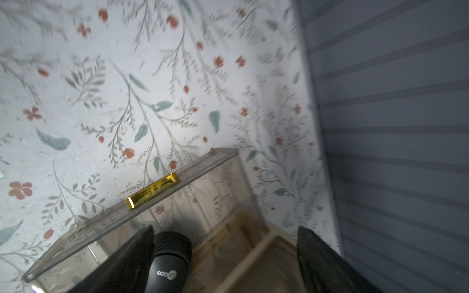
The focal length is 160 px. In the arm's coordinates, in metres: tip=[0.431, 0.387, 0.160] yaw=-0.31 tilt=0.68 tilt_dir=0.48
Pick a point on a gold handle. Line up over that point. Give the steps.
Gold handle: at (131, 199)
Spot straight below the gripper: (175, 184)
Gap right in the image ≈ -0.052 m
Gap up in the image ≈ -0.003 m
Image right, in the arm's axes = (cos(yaw), sin(yaw)) = (cos(-0.31), sin(-0.31)) = (0.952, -0.305)
Image up, in the arm's axes = (-sin(yaw), cos(yaw)) = (0.305, 0.952)
Move = gap right · image right + gap up · image up = -0.052 · (0.952, -0.305) + (-0.003) · (0.305, 0.952) = (-0.050, 0.013) m
Goal = tip + move = (0.431, 0.387) + (-0.050, 0.013) = (0.381, 0.400) m
Length of the move = √((-0.050)² + 0.013²) = 0.052 m
Lined up to begin with (within 0.02 m)? 0.052 ≥ 0.02, so no
